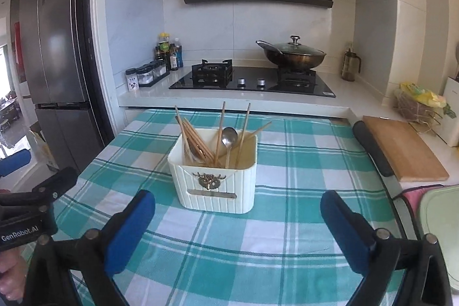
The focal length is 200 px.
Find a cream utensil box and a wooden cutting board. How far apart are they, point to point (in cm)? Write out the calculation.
Cream utensil box: pixel (203, 187), depth ≈ 35.2 cm
Wooden cutting board: pixel (406, 162), depth ≈ 37.2 cm
Gap across the image ≈ 49.5 cm
Depth gap = 37.2 − 35.2 = 2.0 cm
Total distance = √(gap across the image² + depth gap²) = √(49.5² + 2.0²) = 49.5 cm
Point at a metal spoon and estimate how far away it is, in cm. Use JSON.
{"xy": [230, 136], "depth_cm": 42.6}
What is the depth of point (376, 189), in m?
0.41
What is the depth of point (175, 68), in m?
1.19
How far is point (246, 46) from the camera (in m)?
1.19
